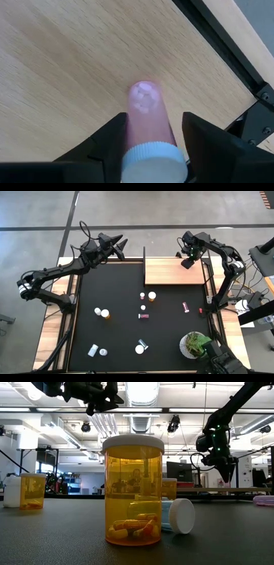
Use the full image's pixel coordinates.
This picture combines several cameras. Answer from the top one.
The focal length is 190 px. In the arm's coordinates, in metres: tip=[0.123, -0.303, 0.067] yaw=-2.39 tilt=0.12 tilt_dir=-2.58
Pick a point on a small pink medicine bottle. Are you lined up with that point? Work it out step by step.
Small pink medicine bottle: at (148, 117)
Going straight down, the gripper lands at: (159, 122)
Gap right in the picture ≈ -0.008 m
Gap up in the picture ≈ 0.009 m
Picture right, in the arm's axes = (cos(yaw), sin(yaw)) = (cos(-2.39), sin(-2.39)) = (-0.731, -0.683)
Picture up, in the arm's axes = (-sin(yaw), cos(yaw)) = (0.683, -0.731)
Move = gap right × picture right + gap up × picture up = -0.008 × (-0.731, -0.683) + 0.009 × (0.683, -0.731) = (0.012, -0.001) m
Goal = tip + move = (0.123, -0.303) + (0.012, -0.001) = (0.135, -0.304) m
Distance to move = √(0.012² + (-0.001)²) = 0.012 m
Lined up (within 0.02 m)? 0.012 < 0.02, so yes
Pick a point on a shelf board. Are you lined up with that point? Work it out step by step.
Shelf board: at (45, 62)
Going straight down, the gripper lands at: (159, 122)
Gap right in the picture ≈ -0.066 m
Gap up in the picture ≈ 0.032 m
Picture right, in the arm's axes = (cos(yaw), sin(yaw)) = (cos(-2.39), sin(-2.39)) = (-0.731, -0.683)
Picture up, in the arm's axes = (-sin(yaw), cos(yaw)) = (0.683, -0.731)
Move = gap right × picture right + gap up × picture up = -0.066 × (-0.731, -0.683) + 0.032 × (0.683, -0.731) = (0.070, 0.022) m
Goal = tip + move = (0.123, -0.303) + (0.070, 0.022) = (0.193, -0.281) m
Distance to move = √(0.070² + 0.022²) = 0.073 m
Lined up (within 0.02 m)? 0.073 ≥ 0.02, so no
